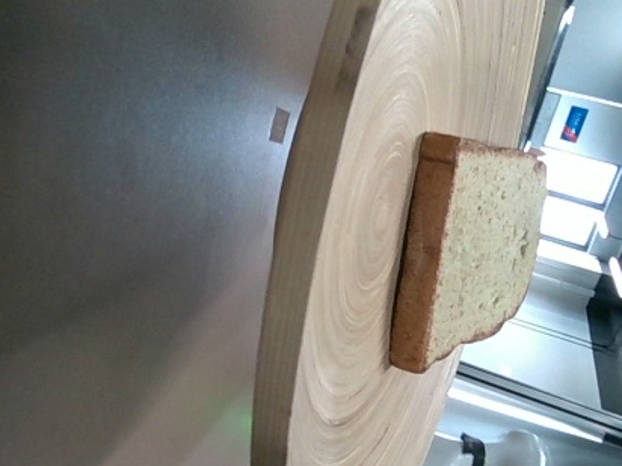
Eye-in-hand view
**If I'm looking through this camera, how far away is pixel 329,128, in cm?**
11.6

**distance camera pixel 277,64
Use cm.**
39.8

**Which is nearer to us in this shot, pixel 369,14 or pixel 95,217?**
pixel 369,14

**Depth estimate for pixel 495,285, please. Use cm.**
25.3

